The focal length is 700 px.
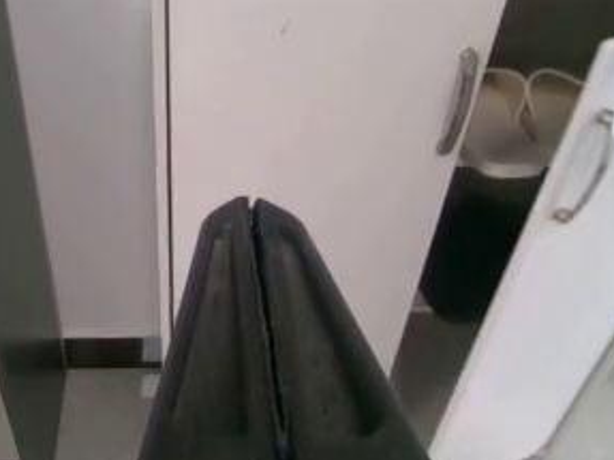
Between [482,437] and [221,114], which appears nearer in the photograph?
[221,114]

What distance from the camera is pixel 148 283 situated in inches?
37.36

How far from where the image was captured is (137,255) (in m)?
0.914

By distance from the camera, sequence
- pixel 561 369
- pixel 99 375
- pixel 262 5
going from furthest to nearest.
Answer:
pixel 99 375 → pixel 561 369 → pixel 262 5

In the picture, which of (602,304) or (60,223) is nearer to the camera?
(602,304)

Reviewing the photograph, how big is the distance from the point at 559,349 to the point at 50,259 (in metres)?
0.608

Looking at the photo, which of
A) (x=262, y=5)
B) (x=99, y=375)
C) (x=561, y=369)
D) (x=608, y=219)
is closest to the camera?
(x=262, y=5)

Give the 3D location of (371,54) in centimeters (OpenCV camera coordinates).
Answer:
(4.1, -11.9, 49.8)

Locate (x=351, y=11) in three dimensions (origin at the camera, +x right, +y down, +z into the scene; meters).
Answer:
(0.026, -0.142, 0.474)

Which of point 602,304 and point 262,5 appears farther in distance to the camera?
point 602,304

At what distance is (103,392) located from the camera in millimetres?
983

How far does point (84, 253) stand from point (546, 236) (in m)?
0.585

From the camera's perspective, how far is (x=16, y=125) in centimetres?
70.5

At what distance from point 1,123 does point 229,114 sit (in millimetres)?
272

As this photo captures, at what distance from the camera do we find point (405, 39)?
49.4cm

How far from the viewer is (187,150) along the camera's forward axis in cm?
51.9

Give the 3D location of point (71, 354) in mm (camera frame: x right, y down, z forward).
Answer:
(-352, 185, 1009)

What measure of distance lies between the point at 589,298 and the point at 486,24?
27.6 cm

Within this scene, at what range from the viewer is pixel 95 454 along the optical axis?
918 mm

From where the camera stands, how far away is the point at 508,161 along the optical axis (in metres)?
0.636

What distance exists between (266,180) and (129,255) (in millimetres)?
421

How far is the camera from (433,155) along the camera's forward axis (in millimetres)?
564

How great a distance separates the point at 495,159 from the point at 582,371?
265 mm
